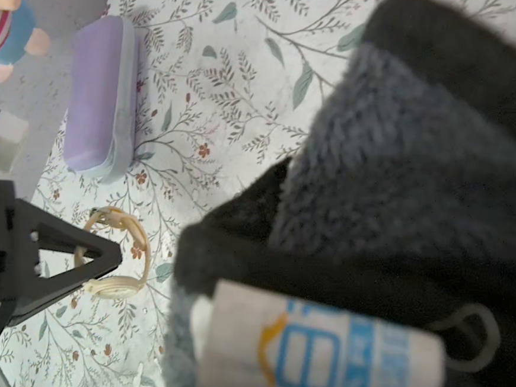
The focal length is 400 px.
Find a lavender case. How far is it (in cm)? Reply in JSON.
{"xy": [101, 93], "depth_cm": 43.0}
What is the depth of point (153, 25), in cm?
46.8
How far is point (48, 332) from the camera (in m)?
0.494
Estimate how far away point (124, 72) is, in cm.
44.5
